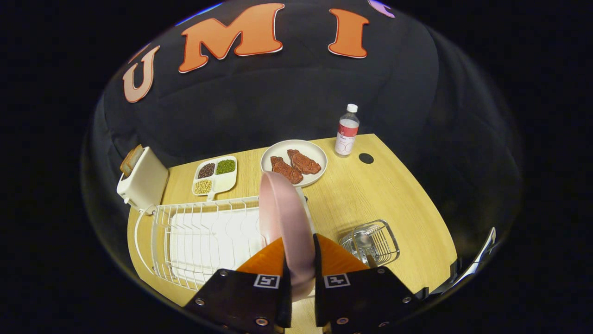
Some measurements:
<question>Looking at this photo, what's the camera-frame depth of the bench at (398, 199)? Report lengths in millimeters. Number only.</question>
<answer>351</answer>
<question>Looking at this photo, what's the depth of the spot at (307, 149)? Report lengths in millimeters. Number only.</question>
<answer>494</answer>
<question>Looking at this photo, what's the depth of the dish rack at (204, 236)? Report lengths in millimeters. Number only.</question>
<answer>274</answer>
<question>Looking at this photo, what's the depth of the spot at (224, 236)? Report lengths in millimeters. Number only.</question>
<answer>282</answer>
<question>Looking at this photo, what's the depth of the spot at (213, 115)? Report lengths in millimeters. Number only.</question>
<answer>438</answer>
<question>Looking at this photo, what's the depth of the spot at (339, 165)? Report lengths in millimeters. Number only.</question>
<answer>452</answer>
